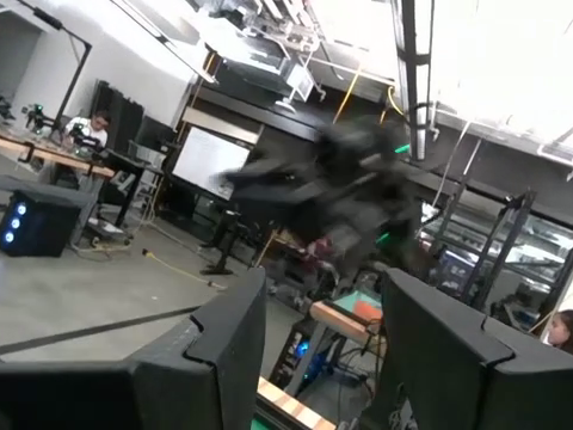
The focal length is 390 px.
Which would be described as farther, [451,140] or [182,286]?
[451,140]

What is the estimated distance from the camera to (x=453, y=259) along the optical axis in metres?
3.180

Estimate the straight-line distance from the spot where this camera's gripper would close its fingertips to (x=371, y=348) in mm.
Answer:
1987

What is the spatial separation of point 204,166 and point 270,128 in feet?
3.552

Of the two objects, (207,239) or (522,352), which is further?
(207,239)

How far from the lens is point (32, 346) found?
2011 millimetres

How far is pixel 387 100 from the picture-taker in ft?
16.186

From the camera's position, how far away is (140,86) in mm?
4827

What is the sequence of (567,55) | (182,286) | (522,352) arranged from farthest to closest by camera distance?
(182,286)
(567,55)
(522,352)

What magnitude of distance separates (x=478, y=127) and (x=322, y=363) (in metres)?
3.388

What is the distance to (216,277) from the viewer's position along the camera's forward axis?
4488 mm

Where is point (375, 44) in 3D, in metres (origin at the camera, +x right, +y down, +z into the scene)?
(0.889, -1.700, 3.860)

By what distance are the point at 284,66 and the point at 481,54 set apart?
2084 millimetres

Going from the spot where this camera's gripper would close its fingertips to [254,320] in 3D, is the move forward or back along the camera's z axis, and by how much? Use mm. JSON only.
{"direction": "back", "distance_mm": 26}

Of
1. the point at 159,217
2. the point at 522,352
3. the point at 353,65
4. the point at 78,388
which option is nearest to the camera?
the point at 78,388

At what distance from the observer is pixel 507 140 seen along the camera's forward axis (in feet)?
14.703

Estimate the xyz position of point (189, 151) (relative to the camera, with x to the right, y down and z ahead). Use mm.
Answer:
(-1410, -925, 5627)

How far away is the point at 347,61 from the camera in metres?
4.421

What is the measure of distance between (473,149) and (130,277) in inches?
162.09

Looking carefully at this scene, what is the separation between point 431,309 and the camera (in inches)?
3.06

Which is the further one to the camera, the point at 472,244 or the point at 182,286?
the point at 472,244

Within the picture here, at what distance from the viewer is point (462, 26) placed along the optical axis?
9.895ft

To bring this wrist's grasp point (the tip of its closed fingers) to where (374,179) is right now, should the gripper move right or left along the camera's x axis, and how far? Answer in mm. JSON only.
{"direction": "right", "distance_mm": 71}

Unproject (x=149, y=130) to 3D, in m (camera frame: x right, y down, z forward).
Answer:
(-1.330, -0.818, 3.773)

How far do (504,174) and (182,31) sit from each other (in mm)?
4107

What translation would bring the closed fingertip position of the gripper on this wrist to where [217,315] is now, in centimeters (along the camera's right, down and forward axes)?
(-2.4, -0.1, -3.4)

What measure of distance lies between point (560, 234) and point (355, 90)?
3009 millimetres
